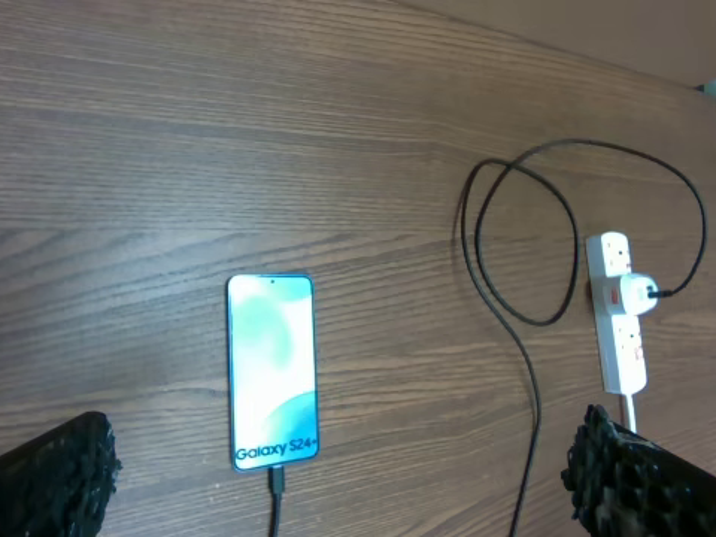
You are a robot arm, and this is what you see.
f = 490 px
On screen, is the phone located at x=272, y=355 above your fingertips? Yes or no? Yes.
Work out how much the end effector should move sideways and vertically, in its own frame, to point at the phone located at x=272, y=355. 67 millimeters to the left, then 172 millimeters down.
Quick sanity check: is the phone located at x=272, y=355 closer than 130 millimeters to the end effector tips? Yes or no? No.
